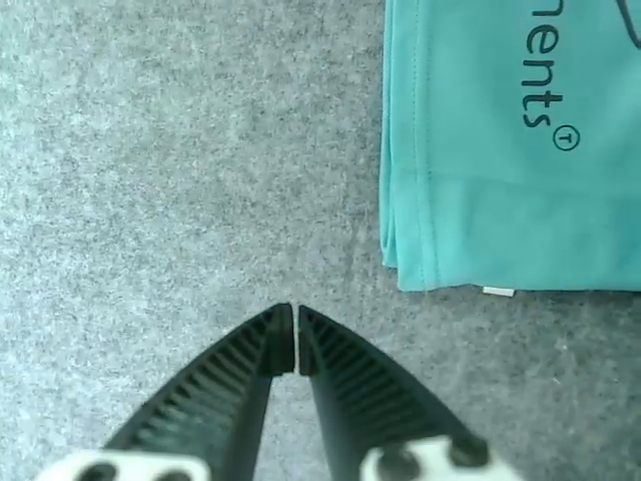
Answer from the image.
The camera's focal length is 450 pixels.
What depth does the camera see the small white tag at 498,291 at (centimetres)?
=> 21.9 cm
Is the spot at 213,66 less than 10 cm out from the lens?
=> nope
Please determine how far apart the spot at 260,80 and the small white tag at 498,291 are. (in centimetres)
=> 15.3 cm
the depth at the spot at 593,422 (centimetres)?
=> 22.2 cm
